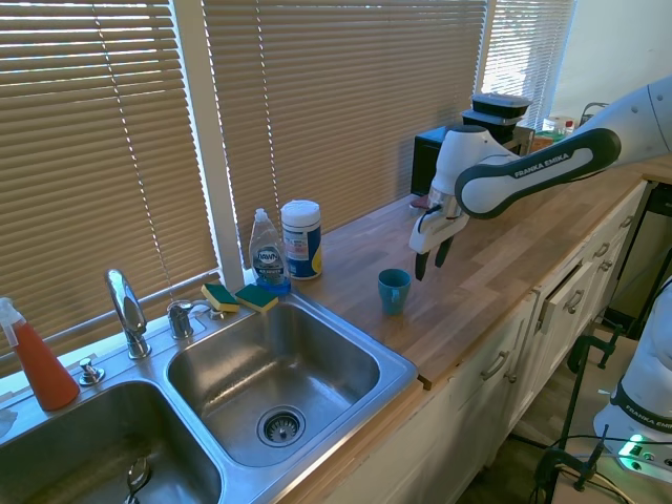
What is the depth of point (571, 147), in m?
0.65
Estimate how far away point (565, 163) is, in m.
0.66
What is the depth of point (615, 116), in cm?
63.4
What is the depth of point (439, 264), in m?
1.03
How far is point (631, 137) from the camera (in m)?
0.63
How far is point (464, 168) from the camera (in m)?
0.82
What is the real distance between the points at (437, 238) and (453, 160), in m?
0.18
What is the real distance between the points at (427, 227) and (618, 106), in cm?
36.8
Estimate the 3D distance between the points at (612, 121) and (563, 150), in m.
0.08
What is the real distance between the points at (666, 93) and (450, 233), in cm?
45.3
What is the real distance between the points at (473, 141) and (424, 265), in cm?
28.8
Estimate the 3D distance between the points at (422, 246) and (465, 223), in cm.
18.2
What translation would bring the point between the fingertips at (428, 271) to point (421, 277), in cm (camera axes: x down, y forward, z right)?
1.3, -4.1, -2.6
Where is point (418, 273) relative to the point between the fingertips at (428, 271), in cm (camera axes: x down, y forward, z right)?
0.3, -4.1, -3.3
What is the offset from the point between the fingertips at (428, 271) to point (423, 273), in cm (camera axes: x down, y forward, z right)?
0.3, -4.8, -2.3
